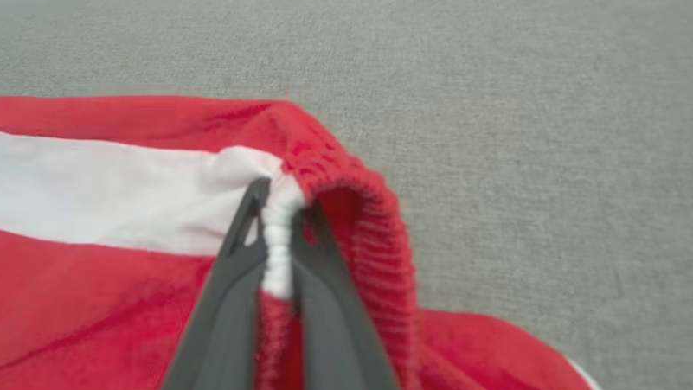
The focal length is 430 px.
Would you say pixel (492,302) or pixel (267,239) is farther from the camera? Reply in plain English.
Pixel (492,302) is more distant.
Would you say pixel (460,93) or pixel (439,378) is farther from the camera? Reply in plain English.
Pixel (460,93) is more distant.
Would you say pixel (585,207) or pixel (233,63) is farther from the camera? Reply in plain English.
Pixel (233,63) is more distant.
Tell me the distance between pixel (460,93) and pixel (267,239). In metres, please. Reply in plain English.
roughly 0.156 m
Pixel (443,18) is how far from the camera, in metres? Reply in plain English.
Depth: 0.258 m.
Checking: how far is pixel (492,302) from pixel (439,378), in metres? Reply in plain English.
Around 0.041 m.
